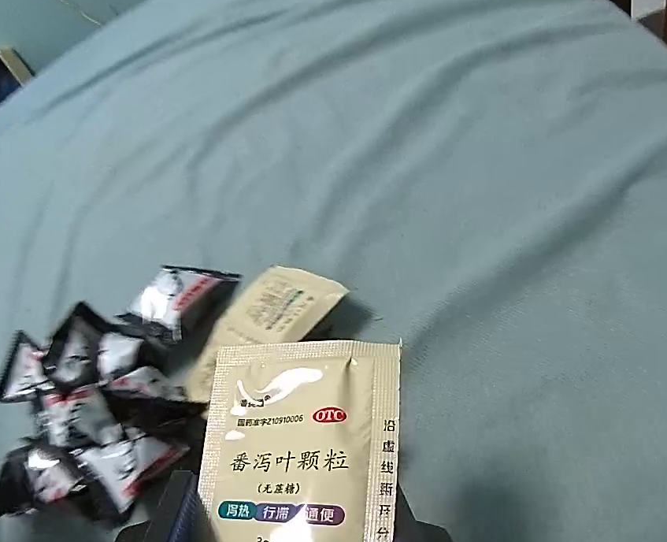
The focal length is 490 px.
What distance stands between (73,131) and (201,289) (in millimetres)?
423

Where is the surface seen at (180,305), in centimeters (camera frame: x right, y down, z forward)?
(-9.1, 1.9, 27.9)

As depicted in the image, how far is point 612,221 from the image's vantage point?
0.251 m

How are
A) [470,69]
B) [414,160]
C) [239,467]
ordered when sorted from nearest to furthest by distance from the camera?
[239,467], [414,160], [470,69]

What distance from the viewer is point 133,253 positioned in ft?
1.197

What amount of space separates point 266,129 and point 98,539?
33.4 cm

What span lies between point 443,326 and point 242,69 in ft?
1.172

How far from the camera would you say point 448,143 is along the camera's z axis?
0.321m

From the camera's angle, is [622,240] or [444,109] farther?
[444,109]

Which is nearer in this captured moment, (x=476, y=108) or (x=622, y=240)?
(x=622, y=240)

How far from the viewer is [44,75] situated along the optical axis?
79.4 centimetres

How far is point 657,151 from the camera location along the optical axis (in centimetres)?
26.7

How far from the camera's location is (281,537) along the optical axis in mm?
90

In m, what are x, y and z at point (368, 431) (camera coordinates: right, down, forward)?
(0.008, 0.034, 0.101)

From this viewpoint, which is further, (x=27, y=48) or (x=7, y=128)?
(x=27, y=48)

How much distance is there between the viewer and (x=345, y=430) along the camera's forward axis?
10.2 cm

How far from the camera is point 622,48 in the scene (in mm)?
334

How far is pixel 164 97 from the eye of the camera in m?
0.500

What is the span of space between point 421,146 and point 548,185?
0.091 meters

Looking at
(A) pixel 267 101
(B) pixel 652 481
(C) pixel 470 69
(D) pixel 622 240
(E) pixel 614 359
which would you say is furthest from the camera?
(A) pixel 267 101

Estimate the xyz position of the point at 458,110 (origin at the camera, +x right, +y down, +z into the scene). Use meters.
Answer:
(0.092, -0.120, 0.337)

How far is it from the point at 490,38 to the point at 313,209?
233 millimetres

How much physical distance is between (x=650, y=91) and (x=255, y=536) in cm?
39.0
